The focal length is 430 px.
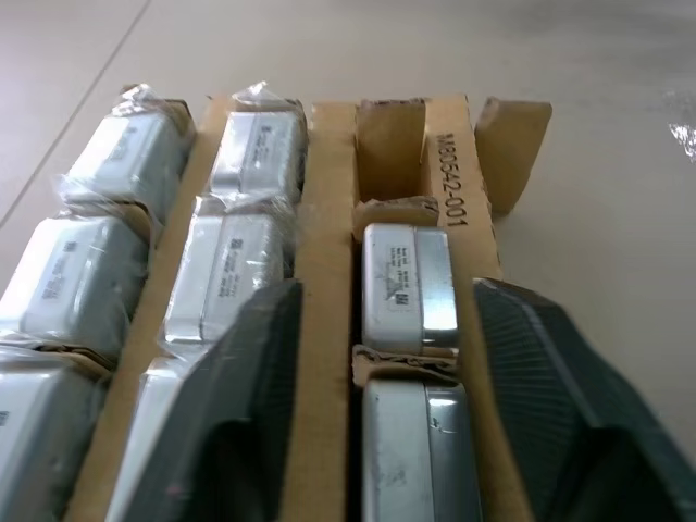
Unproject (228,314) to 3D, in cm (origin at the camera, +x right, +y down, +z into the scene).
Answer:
(-2.9, 1.3, 10.3)

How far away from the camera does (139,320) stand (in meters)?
0.12

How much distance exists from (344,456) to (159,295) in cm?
7.0

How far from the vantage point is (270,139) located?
141 mm

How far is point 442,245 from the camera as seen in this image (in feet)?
0.39

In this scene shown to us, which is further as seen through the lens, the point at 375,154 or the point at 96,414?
the point at 375,154

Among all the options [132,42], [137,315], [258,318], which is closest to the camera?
[258,318]

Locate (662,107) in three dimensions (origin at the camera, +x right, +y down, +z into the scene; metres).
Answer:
(0.166, -0.082, 0.223)

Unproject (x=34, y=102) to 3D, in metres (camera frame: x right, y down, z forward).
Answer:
(-0.181, -0.092, 0.241)

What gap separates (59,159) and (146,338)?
0.15 metres

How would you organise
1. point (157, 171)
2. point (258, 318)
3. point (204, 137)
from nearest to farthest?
1. point (258, 318)
2. point (157, 171)
3. point (204, 137)

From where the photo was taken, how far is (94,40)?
0.910ft

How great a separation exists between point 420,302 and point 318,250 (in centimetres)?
3.9

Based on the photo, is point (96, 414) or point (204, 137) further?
point (204, 137)

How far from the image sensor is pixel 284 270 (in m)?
0.12

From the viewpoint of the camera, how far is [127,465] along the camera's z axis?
0.278 ft

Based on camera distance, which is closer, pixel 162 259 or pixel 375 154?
pixel 162 259

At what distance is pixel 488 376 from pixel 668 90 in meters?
0.22

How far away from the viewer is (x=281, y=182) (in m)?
0.13

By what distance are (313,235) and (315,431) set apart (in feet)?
0.20

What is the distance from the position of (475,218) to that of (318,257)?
0.05 m

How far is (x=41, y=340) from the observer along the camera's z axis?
103 millimetres

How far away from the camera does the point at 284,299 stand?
106 mm
